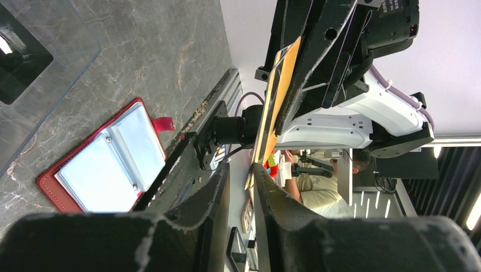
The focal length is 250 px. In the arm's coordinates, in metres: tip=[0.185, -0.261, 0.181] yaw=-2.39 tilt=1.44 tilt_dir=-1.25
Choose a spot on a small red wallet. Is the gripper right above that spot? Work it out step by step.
Small red wallet: pixel (49, 184)
Going straight down, the gripper lands at: (37, 175)
Offset right in the picture ≈ 0.009 m
Offset up in the picture ≈ -0.006 m
Picture right, in the arm's axes = (cos(yaw), sin(yaw)) = (cos(-2.39), sin(-2.39)) = (-0.731, -0.683)
Picture up, in the arm's axes = (-sin(yaw), cos(yaw)) = (0.683, -0.731)
Move = offset right * picture right + offset up * picture up = 0.009 * (-0.731, -0.683) + (-0.006) * (0.683, -0.731) = (-0.011, -0.002) m
Goal = tip + move = (0.185, -0.261) + (-0.011, -0.002) = (0.174, -0.263) m
Length of the move = sqrt((-0.011)^2 + (-0.002)^2) = 0.011 m
Lined up (within 0.02 m)? 0.011 < 0.02, so yes
